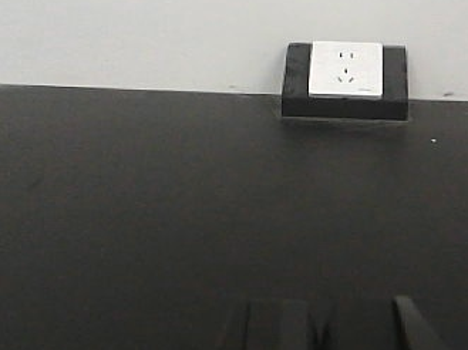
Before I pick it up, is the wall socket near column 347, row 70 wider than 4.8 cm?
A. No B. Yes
B

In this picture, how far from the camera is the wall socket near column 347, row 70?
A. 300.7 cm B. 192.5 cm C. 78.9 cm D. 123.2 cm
C

